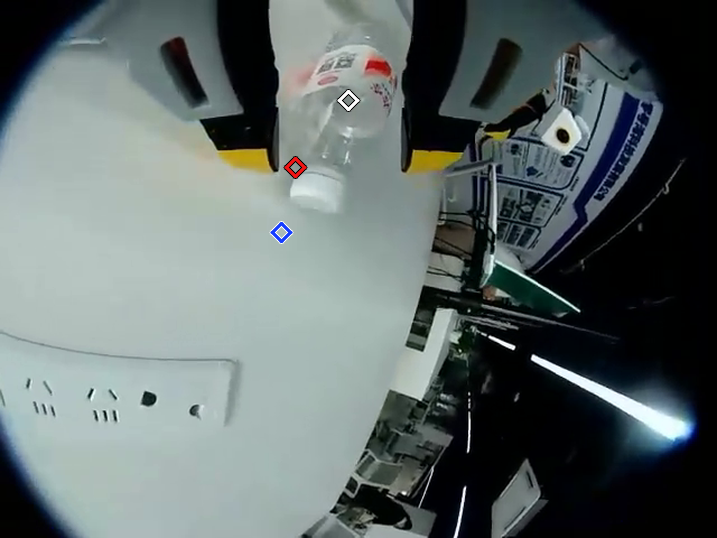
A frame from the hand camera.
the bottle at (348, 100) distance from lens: 10cm
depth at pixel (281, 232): 15cm
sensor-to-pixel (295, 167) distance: 15cm
